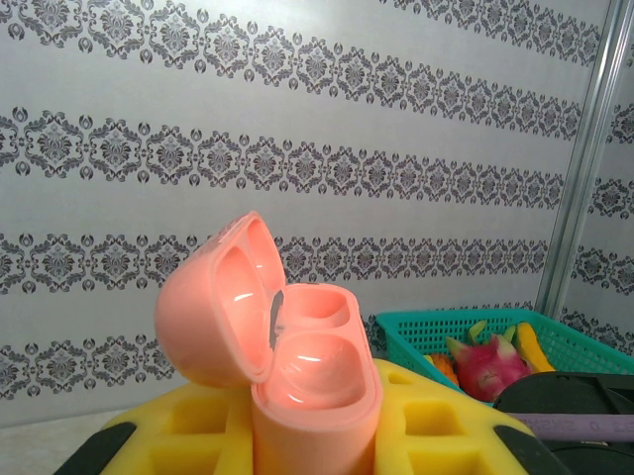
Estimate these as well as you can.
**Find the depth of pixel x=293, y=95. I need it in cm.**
around 51.7 cm

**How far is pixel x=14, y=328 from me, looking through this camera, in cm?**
around 44.6 cm

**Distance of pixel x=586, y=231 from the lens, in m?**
around 0.763 m

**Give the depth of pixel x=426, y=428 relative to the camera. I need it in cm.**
around 7.1 cm

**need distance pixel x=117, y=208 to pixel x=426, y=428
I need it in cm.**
around 47.1 cm

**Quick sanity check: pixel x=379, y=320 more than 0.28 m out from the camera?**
yes

